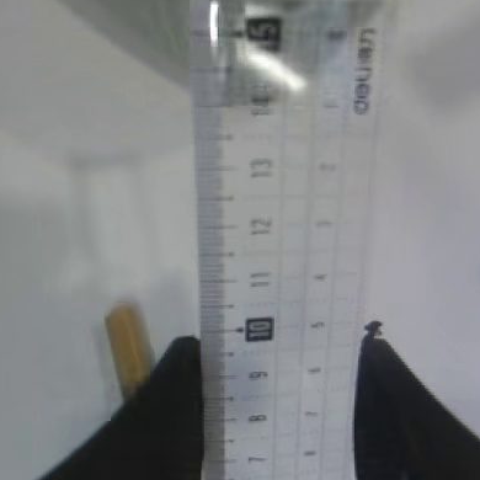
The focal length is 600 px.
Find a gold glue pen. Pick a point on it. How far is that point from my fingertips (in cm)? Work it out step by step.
Where the fingertips would meet: pixel (280, 383), depth ≈ 12.0 cm
Gold glue pen: pixel (128, 345), depth ≈ 26.3 cm
Forward = object depth - fingertip depth = 26.3 - 12.0 = 14.3 cm
Right of the fingertips ≈ -6.3 cm
Down from the fingertips ≈ 2.1 cm
Distance = sqrt(forward^2 + right^2 + down^2) = sqrt(14.3^2 + (-6.3)^2 + 2.1^2) = 15.8 cm
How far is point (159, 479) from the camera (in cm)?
7.3
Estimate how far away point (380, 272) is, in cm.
28.5
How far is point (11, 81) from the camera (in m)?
0.312
